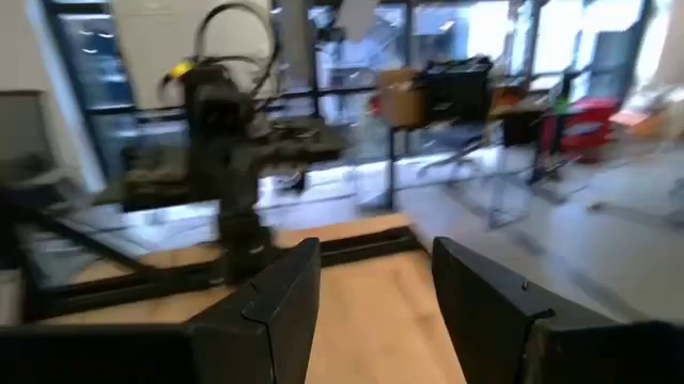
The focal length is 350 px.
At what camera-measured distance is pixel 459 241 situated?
8.027 feet

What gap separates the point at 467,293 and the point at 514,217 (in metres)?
2.979

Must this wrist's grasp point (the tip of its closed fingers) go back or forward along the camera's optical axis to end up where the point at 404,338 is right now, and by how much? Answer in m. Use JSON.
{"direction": "forward", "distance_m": 0.422}

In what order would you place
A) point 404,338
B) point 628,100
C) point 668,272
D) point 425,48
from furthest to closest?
point 628,100, point 425,48, point 668,272, point 404,338

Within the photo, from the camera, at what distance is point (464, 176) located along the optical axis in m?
3.628

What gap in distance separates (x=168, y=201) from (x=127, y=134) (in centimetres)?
347.1

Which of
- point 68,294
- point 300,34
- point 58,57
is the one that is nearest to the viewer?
point 68,294

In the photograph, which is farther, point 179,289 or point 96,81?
point 96,81

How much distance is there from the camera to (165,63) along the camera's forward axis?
2.728m

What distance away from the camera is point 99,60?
2937 mm

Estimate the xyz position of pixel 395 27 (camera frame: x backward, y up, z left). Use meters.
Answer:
(-3.418, 1.634, -0.471)

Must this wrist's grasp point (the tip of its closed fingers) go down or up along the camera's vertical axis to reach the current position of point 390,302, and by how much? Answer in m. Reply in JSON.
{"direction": "down", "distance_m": 0.177}

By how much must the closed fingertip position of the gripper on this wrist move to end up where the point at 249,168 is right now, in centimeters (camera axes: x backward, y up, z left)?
(-23.5, 4.2, 10.9)

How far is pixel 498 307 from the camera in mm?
67

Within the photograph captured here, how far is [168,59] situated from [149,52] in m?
0.138

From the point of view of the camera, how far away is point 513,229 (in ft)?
8.392

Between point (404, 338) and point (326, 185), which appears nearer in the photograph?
point (404, 338)

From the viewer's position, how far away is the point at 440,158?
3.870 metres

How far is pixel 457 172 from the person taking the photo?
3.736 metres

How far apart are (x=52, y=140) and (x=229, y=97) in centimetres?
231.0

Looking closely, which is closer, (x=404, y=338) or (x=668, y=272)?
(x=404, y=338)

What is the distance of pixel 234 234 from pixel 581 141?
14.286 ft

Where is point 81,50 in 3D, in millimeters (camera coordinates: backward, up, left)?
(-2880, 1189, 2249)

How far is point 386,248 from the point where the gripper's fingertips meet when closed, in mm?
661

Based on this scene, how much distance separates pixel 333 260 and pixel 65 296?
50.5 centimetres

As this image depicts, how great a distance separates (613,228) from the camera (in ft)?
8.222

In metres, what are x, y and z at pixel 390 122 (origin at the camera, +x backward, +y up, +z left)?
(-2.437, 0.490, -0.297)
